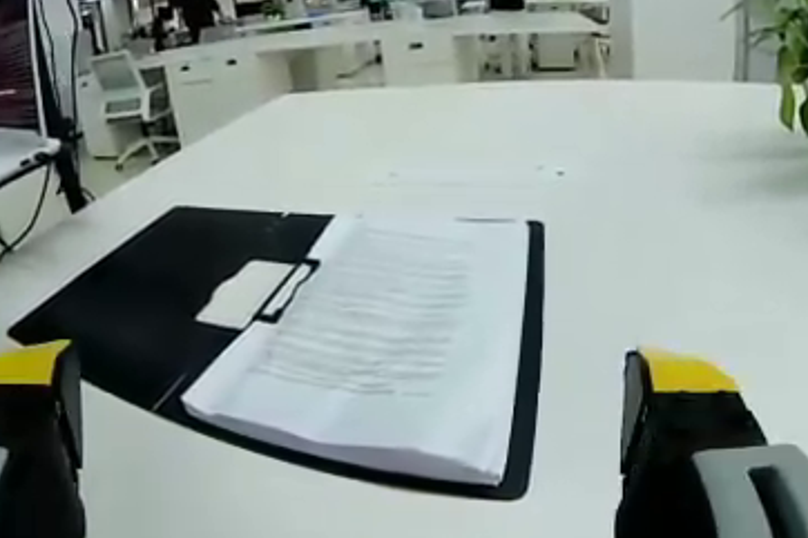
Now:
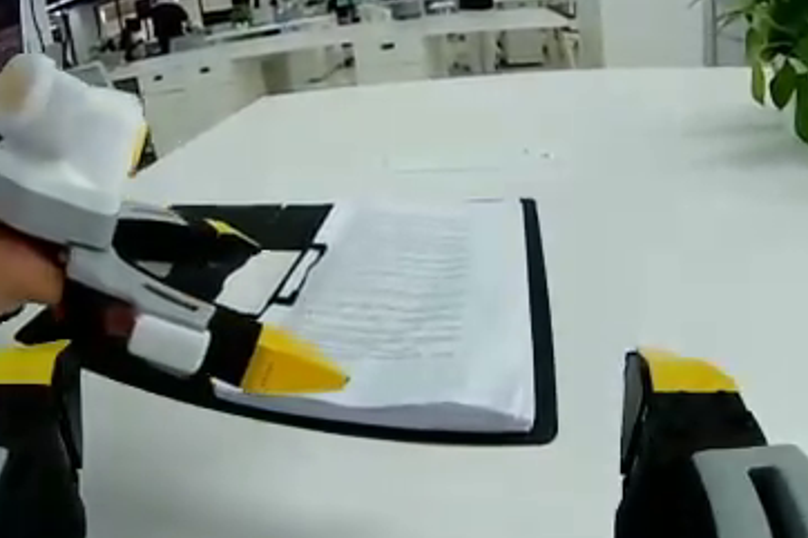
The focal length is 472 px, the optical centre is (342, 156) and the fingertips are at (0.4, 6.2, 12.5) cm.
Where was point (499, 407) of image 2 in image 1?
[468, 458]
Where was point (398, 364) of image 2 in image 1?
[371, 400]
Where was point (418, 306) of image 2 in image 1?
[402, 336]
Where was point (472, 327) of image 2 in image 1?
[454, 363]
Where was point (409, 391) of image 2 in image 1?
[378, 431]
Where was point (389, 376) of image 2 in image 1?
[359, 412]
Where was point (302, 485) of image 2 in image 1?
[273, 516]
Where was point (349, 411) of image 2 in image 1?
[316, 446]
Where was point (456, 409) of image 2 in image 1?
[424, 455]
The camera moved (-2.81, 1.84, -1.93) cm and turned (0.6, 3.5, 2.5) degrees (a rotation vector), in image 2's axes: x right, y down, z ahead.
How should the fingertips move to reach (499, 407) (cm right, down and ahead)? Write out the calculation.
Match in image 1: (468, 458)
Lens distortion: noticeable, but triangulation still works here
Corrected for the turn = (468, 458) rotated by (-0.6, -3.5, -2.5) degrees = (451, 455)
Disparity in x = 451 - 499 = -48 px
Pixels from centre = 451 - 342 = 109 px
Depth = (focal length * move right - pixels from centre * move ahead) / disparity = (472 * (-2.81) - 109 * (-1.93)) / (-48) = (-1326.32 - (-210.37)) / (-48) = -1115.95 / (-48) = 23.2 cm
Right of the camera ≈ 9.0 cm
Down from the camera ≈ 14.3 cm
Offset = (right, down, depth) - fingertips = (9.0, 14.3, 23.2) - (0.4, 6.2, 12.5) = (8.6, 8.1, 10.7) cm
Between the fingers? no
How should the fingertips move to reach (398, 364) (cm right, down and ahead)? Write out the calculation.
Match in image 1: (371, 400)
Lens distortion: noticeable, but triangulation still works here
Corrected for the turn = (371, 400) rotated by (-0.6, -3.5, -2.5) degrees = (353, 405)
Disparity in x = 353 - 398 = -45 px
Pixels from centre = 353 - 342 = 11 px
Depth = (focal length * move right - pixels from centre * move ahead) / disparity = (472 * (-2.81) - 11 * (-1.93)) / (-45) = (-1326.32 - (-21.23)) / (-45) = -1305.09 / (-45) = 29.0 cm
Right of the camera ≈ 3.7 cm
Down from the camera ≈ 13.9 cm
Offset = (right, down, depth) - fingertips = (3.7, 13.9, 29.0) - (0.4, 6.2, 12.5) = (3.3, 7.7, 16.5) cm
Between the fingers? no
